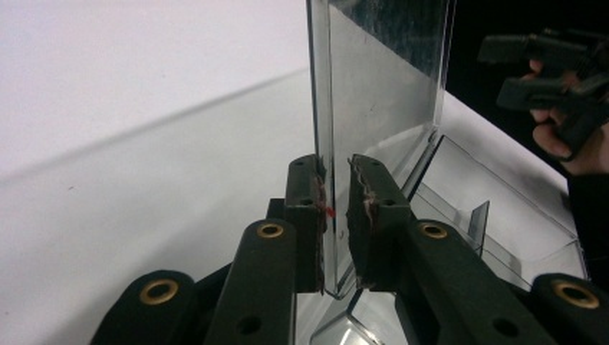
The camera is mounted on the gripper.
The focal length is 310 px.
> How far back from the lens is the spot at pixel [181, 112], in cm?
Its depth is about 20.1 cm.
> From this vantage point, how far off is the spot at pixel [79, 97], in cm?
Roughly 17.6 cm from the viewpoint.
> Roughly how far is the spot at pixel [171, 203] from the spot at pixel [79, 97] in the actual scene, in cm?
~8.7 cm
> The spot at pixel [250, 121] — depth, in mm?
Around 223 mm.
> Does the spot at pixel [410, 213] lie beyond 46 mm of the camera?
Yes
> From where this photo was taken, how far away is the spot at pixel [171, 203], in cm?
It's roughly 15.7 cm from the lens.
